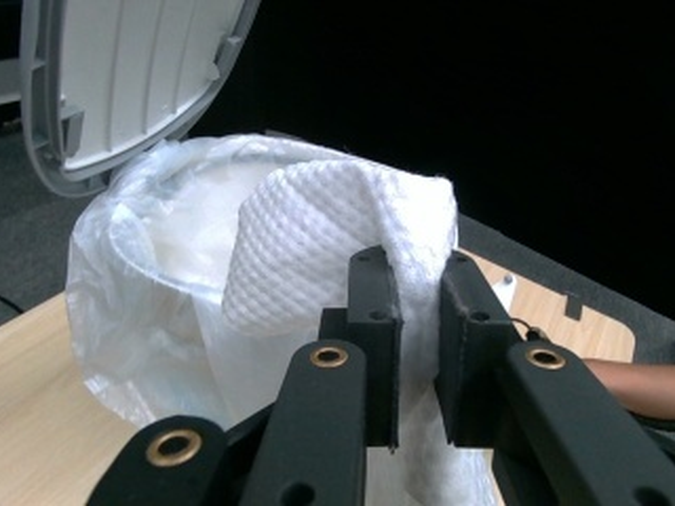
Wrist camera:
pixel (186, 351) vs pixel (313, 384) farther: pixel (186, 351)
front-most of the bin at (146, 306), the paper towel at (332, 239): paper towel
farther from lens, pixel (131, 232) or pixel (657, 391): pixel (657, 391)
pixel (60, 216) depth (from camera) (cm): 174.1
